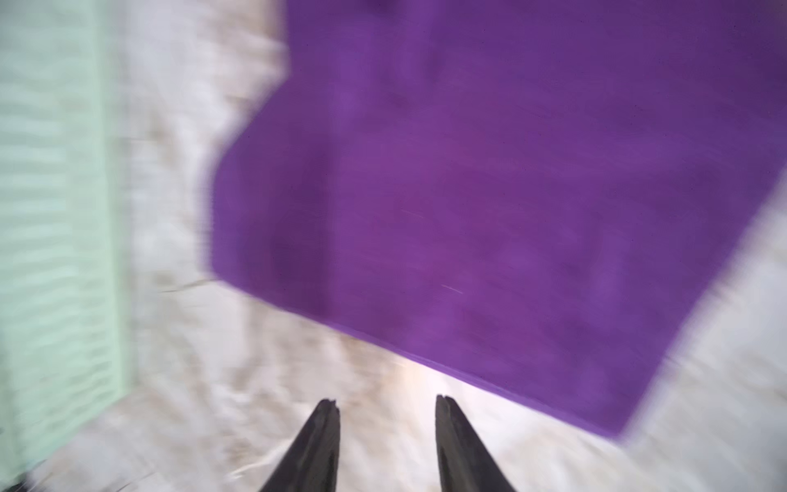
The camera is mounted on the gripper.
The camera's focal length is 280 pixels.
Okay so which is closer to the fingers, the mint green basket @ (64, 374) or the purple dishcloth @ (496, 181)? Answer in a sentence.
The purple dishcloth is nearest.

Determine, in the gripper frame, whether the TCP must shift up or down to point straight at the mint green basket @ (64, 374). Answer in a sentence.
It's down.

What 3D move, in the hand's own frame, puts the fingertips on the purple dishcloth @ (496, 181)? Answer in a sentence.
Move the gripper 5.5 cm to the right, 5.5 cm up and 8.0 cm forward.

